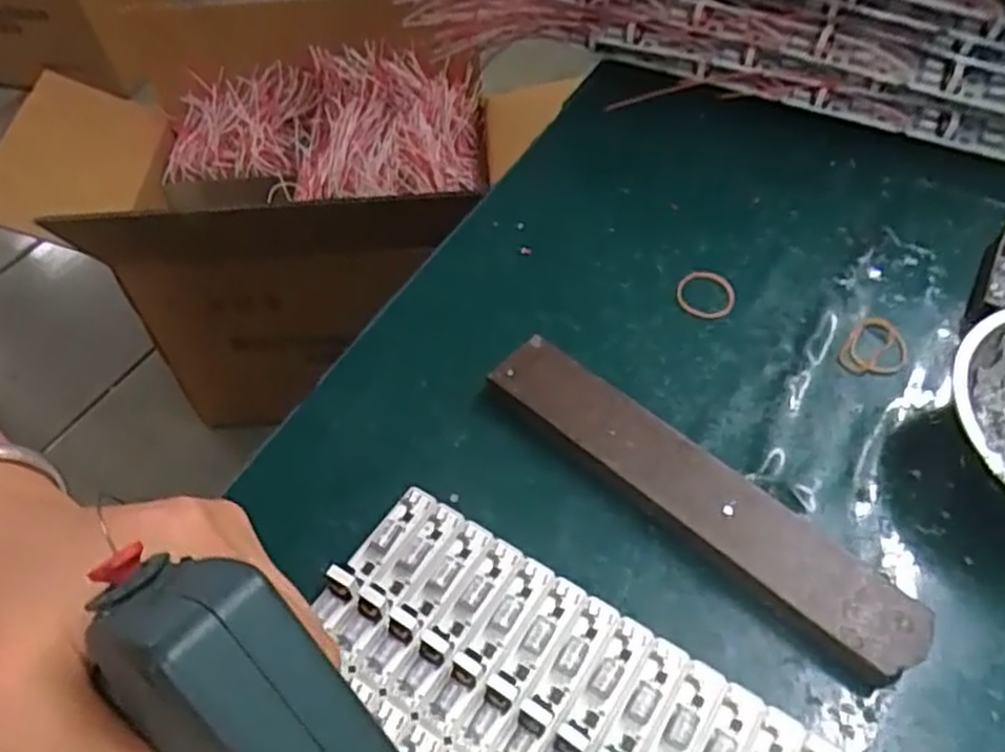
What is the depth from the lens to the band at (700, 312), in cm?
39.4
